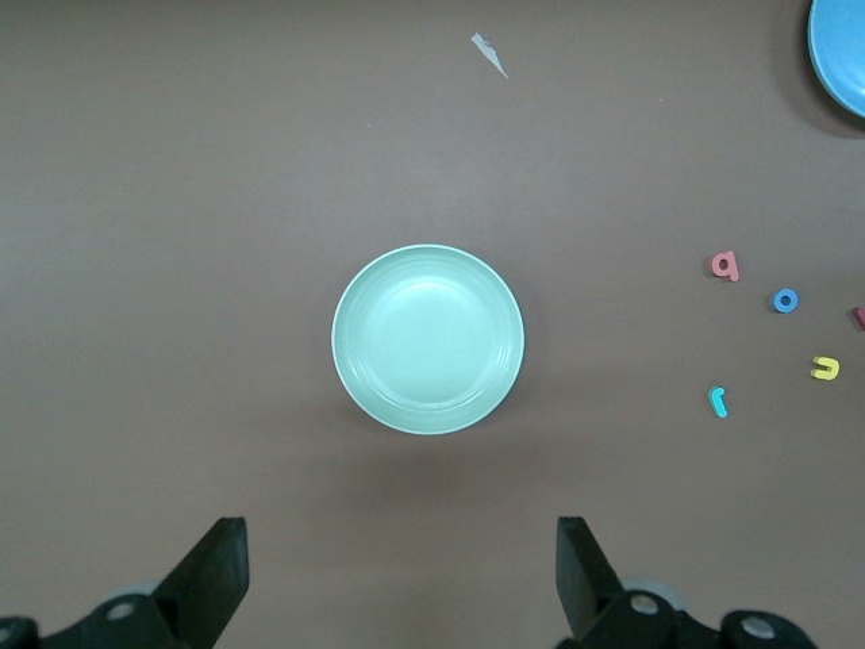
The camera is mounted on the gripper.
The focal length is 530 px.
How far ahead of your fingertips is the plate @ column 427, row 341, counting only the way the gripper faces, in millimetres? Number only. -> 395
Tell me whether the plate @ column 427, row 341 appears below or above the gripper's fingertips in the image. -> Above
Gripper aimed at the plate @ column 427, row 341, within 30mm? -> Yep
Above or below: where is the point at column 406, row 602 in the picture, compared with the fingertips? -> Below
